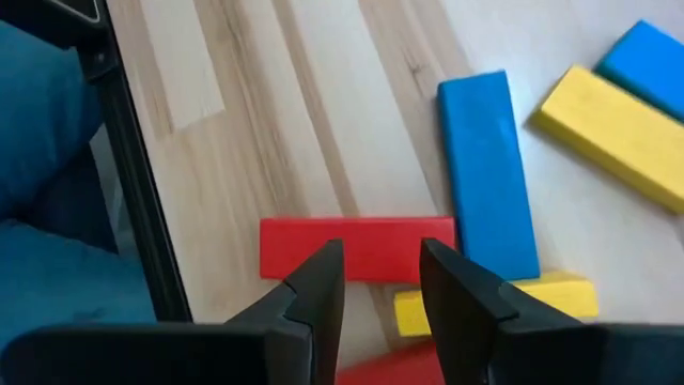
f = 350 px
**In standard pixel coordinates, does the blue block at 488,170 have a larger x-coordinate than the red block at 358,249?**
yes

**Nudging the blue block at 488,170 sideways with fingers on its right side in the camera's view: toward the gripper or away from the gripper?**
toward the gripper

